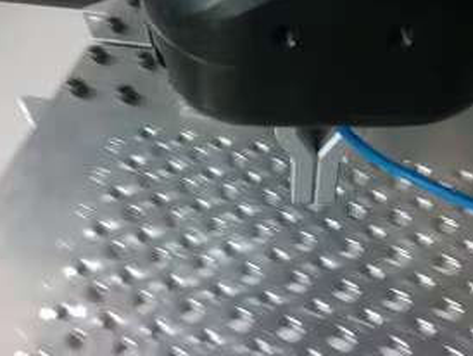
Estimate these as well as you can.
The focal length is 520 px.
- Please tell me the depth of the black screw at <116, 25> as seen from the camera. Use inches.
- 13.1 in
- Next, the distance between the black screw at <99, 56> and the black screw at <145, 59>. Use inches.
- 1.1 in
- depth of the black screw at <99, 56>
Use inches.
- 12.4 in
